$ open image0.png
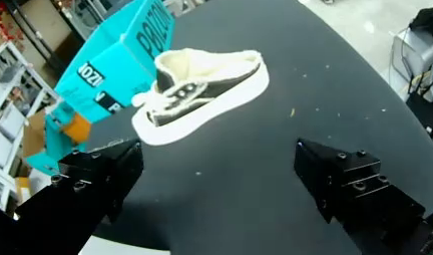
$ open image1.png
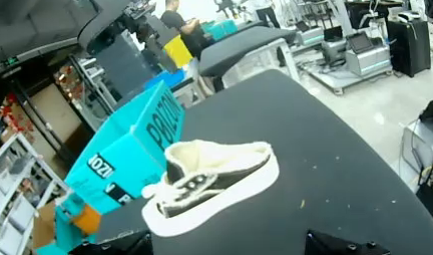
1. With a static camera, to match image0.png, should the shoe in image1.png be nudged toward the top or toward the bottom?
toward the top
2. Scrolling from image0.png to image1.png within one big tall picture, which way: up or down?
up
